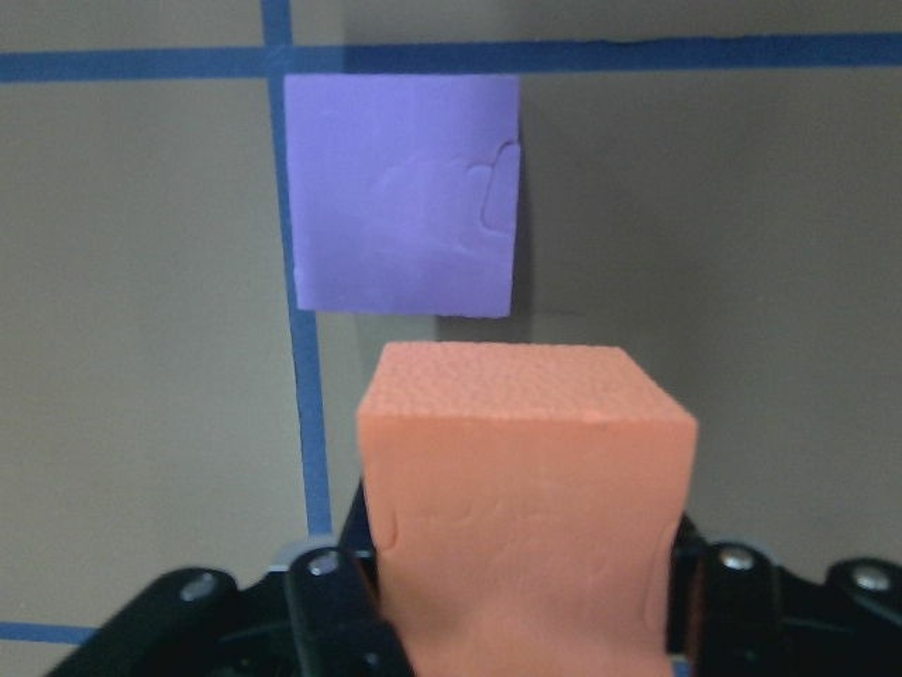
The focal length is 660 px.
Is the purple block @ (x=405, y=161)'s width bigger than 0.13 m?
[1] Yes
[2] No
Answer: [2]
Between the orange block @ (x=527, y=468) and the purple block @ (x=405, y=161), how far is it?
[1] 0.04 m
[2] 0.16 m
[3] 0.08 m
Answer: [3]
